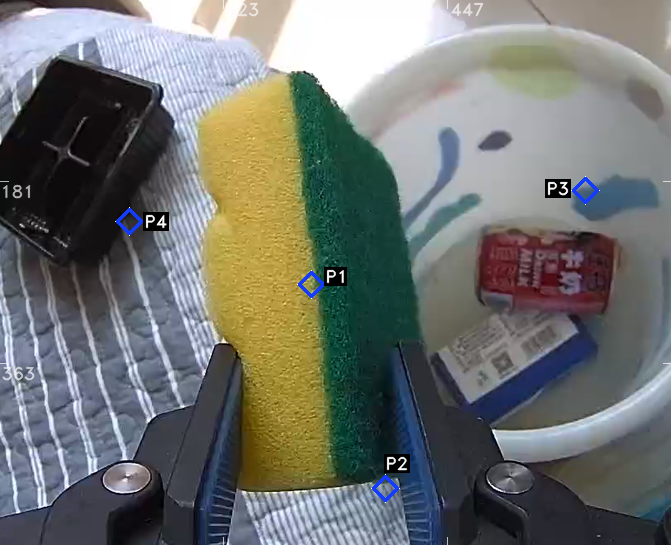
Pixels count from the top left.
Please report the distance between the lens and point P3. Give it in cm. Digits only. 27.6
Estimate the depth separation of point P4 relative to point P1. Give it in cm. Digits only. 21.7
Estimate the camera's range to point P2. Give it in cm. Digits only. 23.4
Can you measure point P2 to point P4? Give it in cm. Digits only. 20.2
